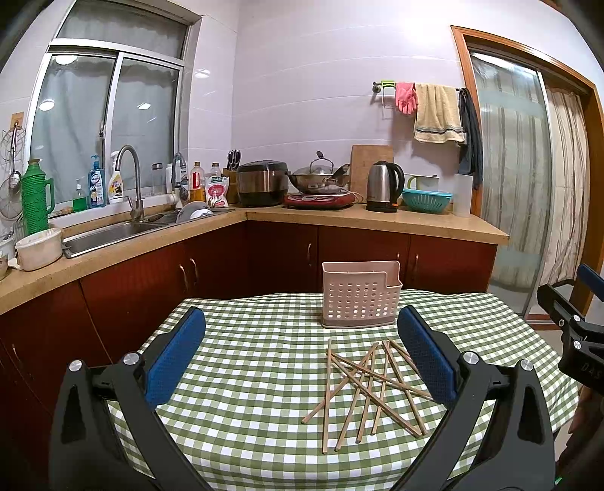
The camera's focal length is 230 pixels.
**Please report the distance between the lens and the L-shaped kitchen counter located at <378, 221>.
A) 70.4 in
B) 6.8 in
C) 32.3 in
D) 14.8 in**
C)

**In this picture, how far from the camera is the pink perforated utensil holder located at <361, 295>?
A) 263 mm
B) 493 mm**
B)

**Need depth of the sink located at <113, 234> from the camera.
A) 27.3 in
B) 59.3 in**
A)

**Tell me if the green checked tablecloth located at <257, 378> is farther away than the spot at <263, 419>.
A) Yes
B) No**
A)

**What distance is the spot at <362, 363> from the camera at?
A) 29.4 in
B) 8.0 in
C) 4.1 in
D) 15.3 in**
D)

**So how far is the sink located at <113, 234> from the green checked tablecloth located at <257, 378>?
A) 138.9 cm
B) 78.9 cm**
B)

